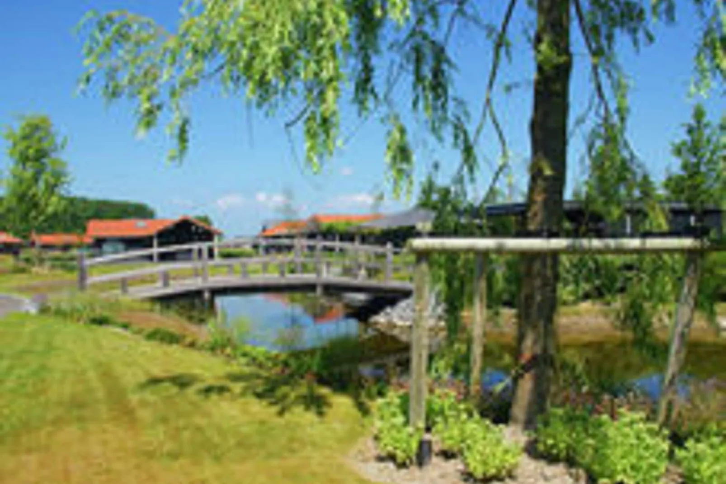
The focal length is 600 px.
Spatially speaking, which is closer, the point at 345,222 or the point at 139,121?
the point at 139,121

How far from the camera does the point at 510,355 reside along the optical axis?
1535cm

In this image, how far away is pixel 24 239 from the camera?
36719mm

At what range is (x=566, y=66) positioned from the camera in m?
6.62

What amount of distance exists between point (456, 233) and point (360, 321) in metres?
18.3

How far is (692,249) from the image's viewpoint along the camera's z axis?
18.4 ft

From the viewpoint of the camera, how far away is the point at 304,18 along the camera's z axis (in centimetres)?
545

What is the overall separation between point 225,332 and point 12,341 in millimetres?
3965

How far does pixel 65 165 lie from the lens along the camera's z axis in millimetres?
36562

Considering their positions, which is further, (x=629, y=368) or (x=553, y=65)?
(x=629, y=368)

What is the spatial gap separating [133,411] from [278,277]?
12344mm

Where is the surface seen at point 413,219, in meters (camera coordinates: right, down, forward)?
(2.63, -1.19, 31.23)

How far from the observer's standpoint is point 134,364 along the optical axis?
9938 millimetres

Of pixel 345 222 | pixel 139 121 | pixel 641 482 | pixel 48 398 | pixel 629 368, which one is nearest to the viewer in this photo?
pixel 641 482

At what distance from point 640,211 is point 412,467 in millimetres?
4181

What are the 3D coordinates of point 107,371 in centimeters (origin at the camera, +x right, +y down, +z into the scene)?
(-399, 202, 935)

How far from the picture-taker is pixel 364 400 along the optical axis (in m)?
8.45

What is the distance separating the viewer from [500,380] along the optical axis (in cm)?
1257

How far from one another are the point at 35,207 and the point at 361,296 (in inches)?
841

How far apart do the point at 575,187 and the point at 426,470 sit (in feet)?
11.9

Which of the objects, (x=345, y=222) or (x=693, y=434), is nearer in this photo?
(x=693, y=434)

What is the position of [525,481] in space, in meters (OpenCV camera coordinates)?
(1.51, 2.21, 5.55)

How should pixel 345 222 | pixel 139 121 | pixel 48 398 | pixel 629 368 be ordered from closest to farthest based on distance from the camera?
1. pixel 139 121
2. pixel 48 398
3. pixel 629 368
4. pixel 345 222
